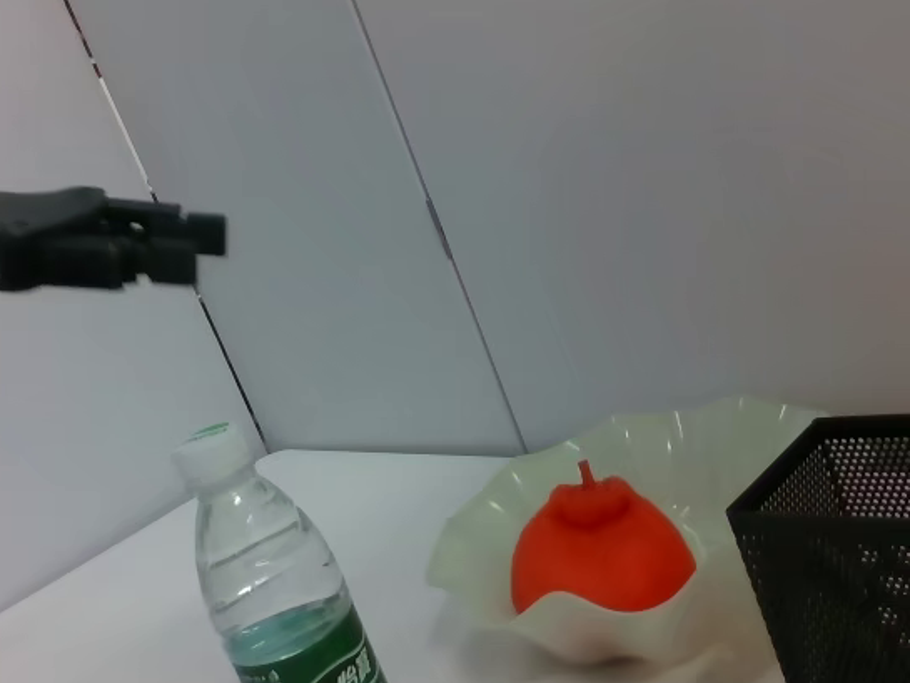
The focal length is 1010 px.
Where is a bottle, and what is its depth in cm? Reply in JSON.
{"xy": [286, 623], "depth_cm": 43.0}
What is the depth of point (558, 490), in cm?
50.0
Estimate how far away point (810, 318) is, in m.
0.57
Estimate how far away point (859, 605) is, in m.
0.32
